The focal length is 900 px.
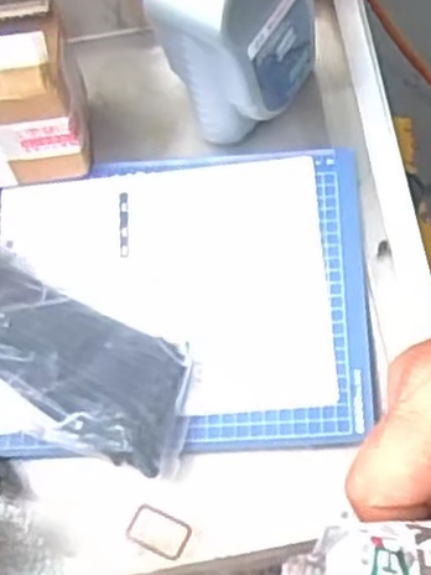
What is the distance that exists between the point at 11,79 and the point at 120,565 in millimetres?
326

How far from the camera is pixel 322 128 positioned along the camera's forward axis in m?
0.690

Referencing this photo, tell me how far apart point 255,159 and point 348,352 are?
0.168 m

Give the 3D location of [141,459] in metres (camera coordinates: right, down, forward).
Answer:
(-0.048, 0.112, 0.600)

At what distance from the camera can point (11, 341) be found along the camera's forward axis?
60.9 cm

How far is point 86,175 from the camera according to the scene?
68.9cm

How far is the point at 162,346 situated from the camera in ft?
2.064

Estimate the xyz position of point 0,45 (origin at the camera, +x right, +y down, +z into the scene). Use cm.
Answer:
(-14.0, -15.8, 58.6)

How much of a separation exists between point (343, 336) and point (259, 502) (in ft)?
0.417

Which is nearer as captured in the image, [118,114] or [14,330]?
[14,330]

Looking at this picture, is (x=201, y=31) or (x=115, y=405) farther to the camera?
(x=115, y=405)

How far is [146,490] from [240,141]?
26.4 centimetres

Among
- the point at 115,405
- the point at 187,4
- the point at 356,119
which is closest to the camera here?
the point at 187,4

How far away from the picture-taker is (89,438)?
1.959 feet

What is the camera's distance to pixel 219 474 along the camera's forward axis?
63.4 centimetres

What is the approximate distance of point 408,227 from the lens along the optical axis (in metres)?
0.633

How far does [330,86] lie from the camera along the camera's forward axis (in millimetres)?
703

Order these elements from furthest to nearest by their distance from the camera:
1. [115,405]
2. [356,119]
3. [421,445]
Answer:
[356,119] → [115,405] → [421,445]

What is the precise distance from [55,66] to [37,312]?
6.57 inches

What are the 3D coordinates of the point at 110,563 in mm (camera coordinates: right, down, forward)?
(-67, 179, 603)

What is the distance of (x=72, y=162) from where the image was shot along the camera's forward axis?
0.674 m

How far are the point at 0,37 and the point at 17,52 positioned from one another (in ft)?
0.046

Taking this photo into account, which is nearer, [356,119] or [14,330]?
[14,330]
